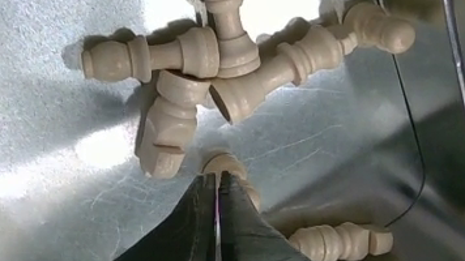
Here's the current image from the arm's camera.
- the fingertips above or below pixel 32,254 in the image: above
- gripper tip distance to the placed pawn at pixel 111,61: 5cm
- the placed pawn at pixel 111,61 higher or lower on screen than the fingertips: higher
